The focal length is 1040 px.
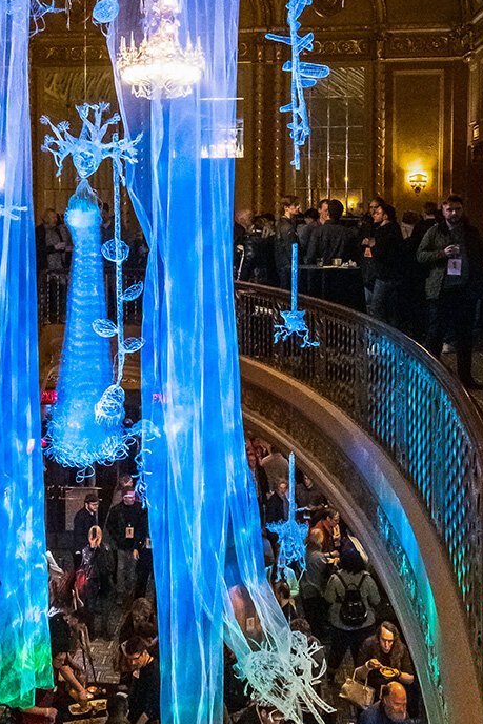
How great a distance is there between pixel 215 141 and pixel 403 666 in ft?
14.2

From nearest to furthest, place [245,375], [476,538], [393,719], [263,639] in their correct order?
[476,538] → [393,719] → [263,639] → [245,375]

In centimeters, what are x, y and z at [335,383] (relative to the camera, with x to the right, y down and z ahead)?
(78, 18, 866)

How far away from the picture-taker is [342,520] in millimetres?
9001

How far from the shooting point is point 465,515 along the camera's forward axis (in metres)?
3.97

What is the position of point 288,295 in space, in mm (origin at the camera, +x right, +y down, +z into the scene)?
(440, -627, 9719)

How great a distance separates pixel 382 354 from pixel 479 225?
11.0m

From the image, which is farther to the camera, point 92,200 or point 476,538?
point 92,200

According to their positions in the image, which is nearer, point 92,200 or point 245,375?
point 245,375

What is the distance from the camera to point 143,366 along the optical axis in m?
7.90

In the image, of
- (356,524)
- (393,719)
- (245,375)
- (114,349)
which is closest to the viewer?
(393,719)

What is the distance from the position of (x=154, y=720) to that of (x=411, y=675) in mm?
1928

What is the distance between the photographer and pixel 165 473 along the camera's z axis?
7842 mm

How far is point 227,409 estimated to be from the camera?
24.9ft

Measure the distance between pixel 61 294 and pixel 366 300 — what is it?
17.5 ft

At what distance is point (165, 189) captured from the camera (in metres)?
7.47

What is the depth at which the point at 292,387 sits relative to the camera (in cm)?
959

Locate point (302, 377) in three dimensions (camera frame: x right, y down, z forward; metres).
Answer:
(0.56, 0.14, 9.67)

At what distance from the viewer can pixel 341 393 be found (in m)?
8.45

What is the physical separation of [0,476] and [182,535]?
7.60 feet

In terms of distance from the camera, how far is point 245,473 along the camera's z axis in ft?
26.7

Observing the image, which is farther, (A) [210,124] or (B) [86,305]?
(B) [86,305]

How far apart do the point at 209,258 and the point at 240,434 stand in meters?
1.34
